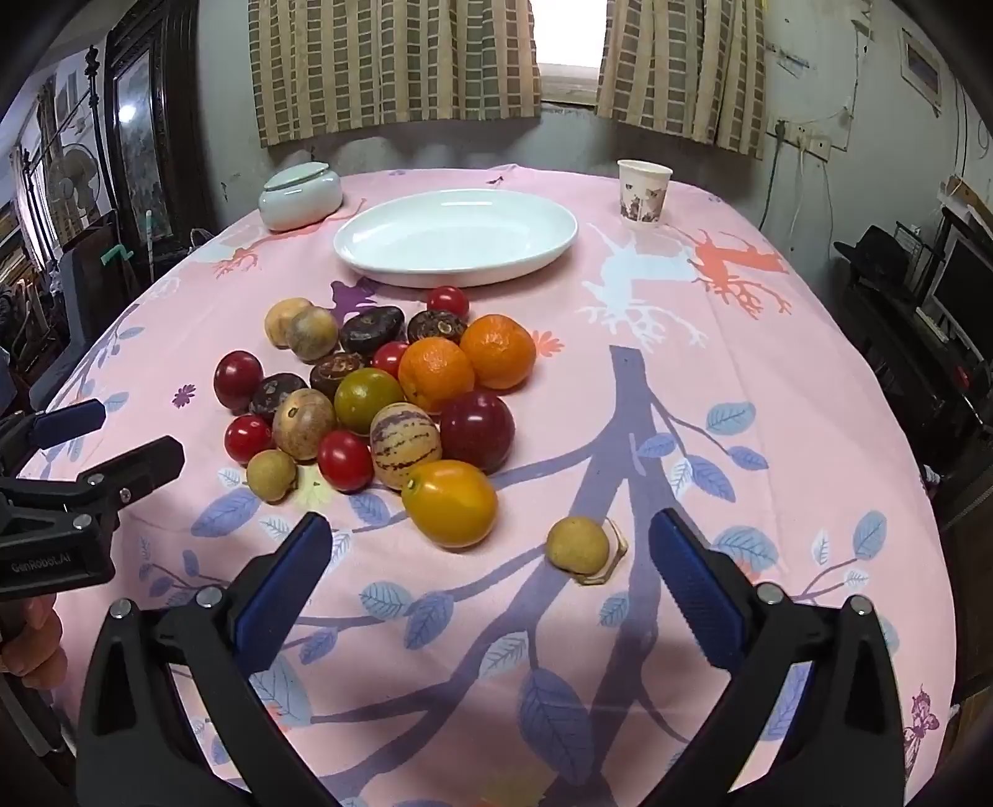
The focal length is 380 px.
Question: To help a person at the camera spot the yellow tomato near (450, 497), should I tell them it's left or right of the paper cup?
Answer: left

Question: Going to the yellow-green fruit near (577, 544) after the red tomato near (342, 455), would the gripper head left or right?
Answer: right

Question: If image x increased to the left instead, would the x of the red tomato near (342, 455) minus the x of the paper cup be negative or positive?
Answer: positive

Question: Suppose we store range-from-camera for the paper cup and the red tomato near (342, 455). Which gets the minimum of the two ranges, the red tomato near (342, 455) or the paper cup?
Answer: the red tomato

